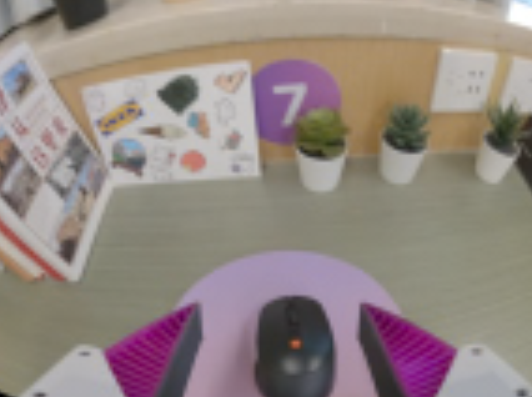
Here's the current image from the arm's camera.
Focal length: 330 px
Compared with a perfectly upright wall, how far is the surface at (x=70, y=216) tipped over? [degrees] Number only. 14
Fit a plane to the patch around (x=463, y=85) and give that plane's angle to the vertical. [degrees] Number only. 1
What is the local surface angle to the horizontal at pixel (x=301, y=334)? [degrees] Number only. 17
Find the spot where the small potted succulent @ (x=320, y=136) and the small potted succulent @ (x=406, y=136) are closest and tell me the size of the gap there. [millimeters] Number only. 44
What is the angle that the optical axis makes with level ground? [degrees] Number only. 48
